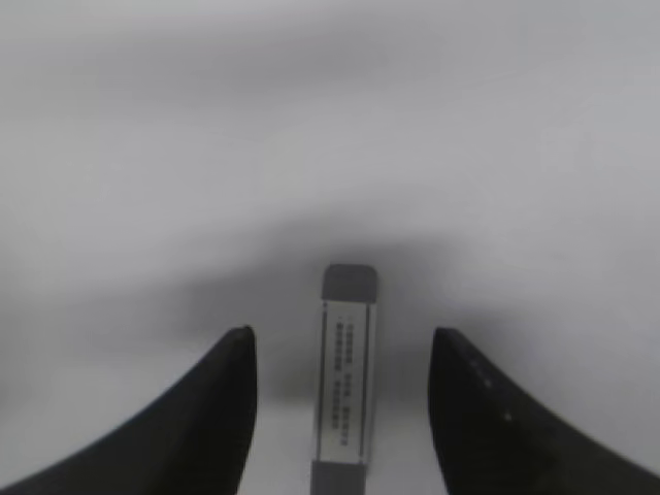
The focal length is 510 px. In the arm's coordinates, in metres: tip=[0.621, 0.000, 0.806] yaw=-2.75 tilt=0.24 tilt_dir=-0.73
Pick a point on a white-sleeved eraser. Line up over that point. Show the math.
White-sleeved eraser: pixel (348, 386)
Where the gripper would land: (347, 348)
Gap right in the picture ≈ 0.000 m
Gap up in the picture ≈ -0.011 m
Picture right, in the arm's axes = (cos(yaw), sin(yaw)) = (cos(-2.75), sin(-2.75)) = (-0.924, -0.382)
Picture up, in the arm's axes = (-sin(yaw), cos(yaw)) = (0.382, -0.924)
Move = gap right * picture right + gap up * picture up = 0.000 * (-0.924, -0.382) + (-0.011) * (0.382, -0.924) = (-0.004, 0.010) m
New position = tip + move = (0.621, 0.000) + (-0.004, 0.010) = (0.617, 0.010) m
Distance to move = sqrt((-0.004)^2 + 0.010^2) = 0.011 m
Already lined up (within 0.02 m)? 0.011 < 0.02, so yes
